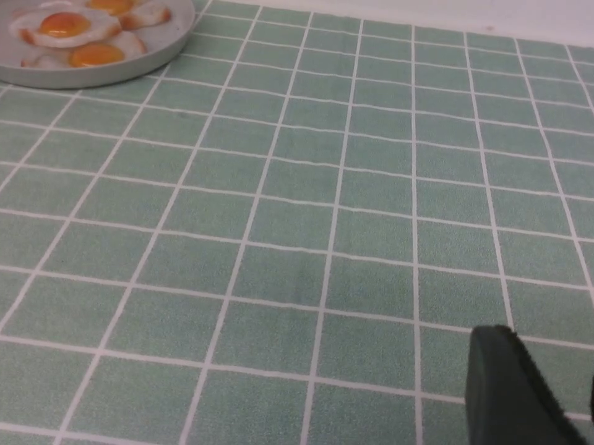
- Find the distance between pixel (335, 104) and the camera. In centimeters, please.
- It's 42.6cm away.
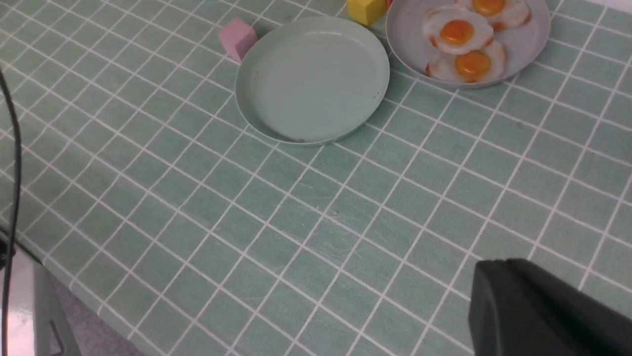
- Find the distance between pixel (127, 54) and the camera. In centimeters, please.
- It's 63.5cm away.
